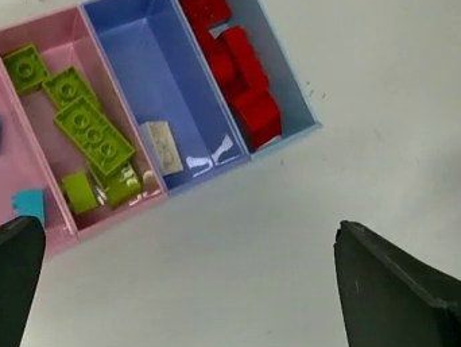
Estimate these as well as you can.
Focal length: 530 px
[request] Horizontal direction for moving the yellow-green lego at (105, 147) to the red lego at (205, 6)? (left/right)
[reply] Right
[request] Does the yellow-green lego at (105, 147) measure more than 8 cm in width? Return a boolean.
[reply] False
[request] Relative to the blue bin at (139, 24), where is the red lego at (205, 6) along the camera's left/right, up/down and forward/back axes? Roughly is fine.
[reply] 6 cm right, 2 cm up, 0 cm back
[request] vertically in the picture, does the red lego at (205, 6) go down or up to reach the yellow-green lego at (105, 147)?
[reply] Down
